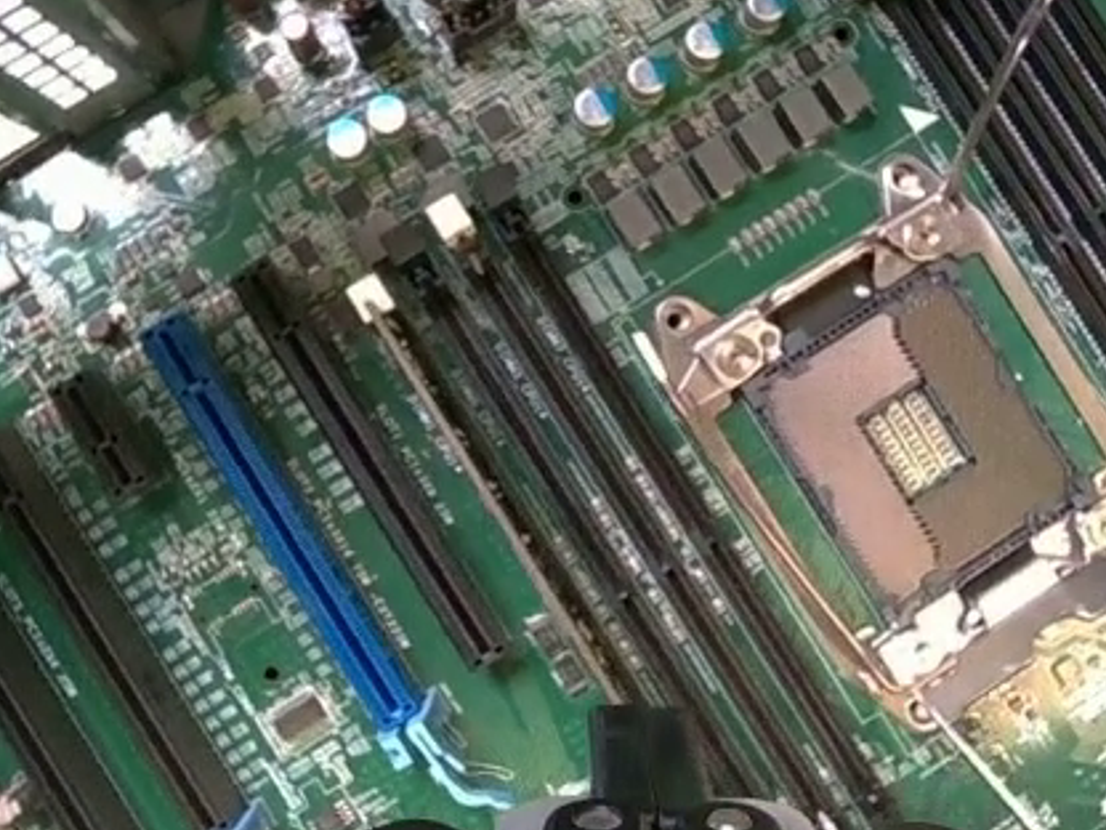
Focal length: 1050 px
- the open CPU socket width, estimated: 8 centimetres
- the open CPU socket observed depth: 22 centimetres
